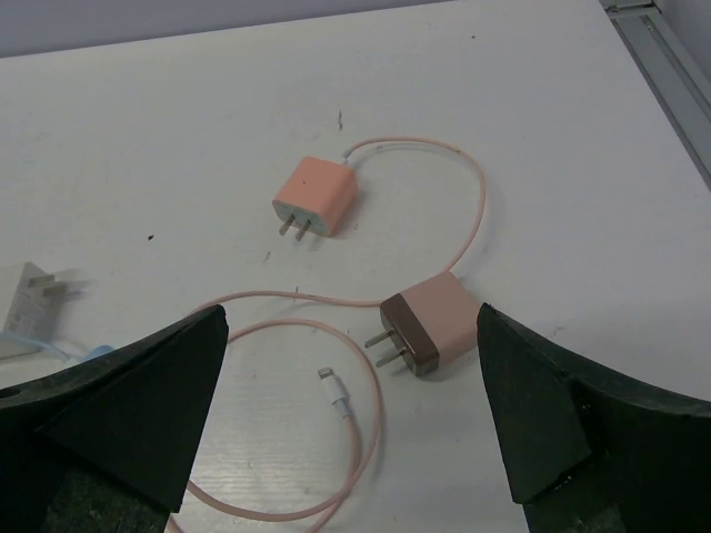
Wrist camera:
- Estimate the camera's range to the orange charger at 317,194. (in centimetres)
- 28.0 cm
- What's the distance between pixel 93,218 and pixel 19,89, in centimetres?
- 23.0 cm
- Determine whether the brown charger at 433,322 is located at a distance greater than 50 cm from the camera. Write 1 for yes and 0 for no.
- 0
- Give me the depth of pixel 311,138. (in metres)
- 0.348 m
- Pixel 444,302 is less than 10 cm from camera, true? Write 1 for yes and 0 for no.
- 0
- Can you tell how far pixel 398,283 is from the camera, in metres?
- 0.269 m
